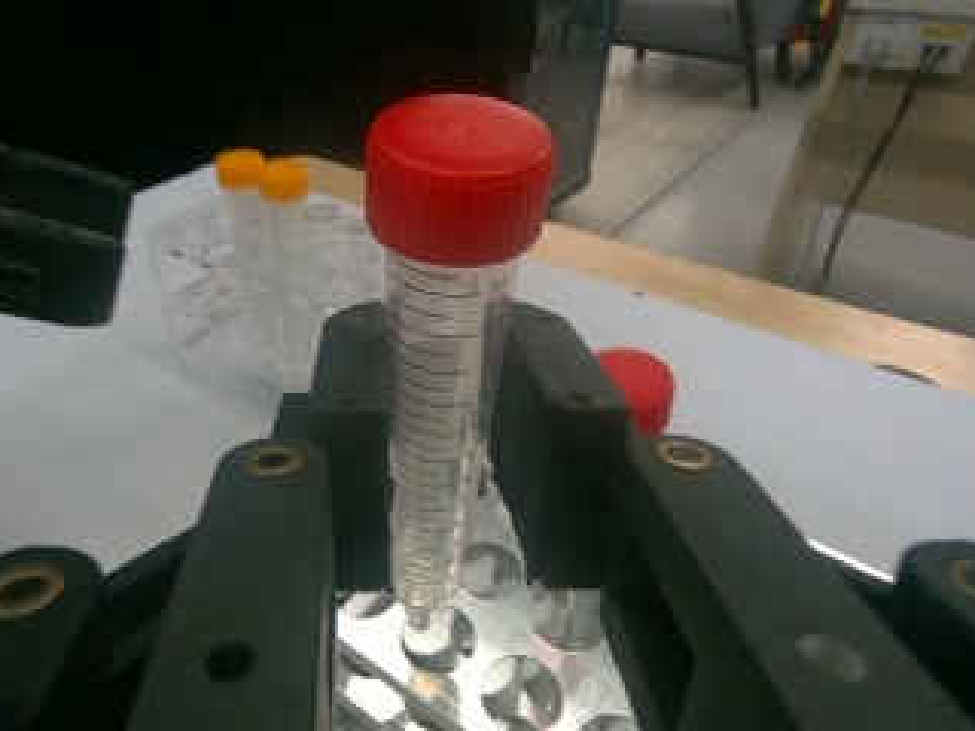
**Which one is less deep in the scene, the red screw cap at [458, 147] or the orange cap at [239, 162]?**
I'd say the red screw cap.

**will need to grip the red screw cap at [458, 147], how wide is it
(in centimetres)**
Looks like 1.7 centimetres.

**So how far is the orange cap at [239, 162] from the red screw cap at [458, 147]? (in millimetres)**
Best guess: 245 millimetres.

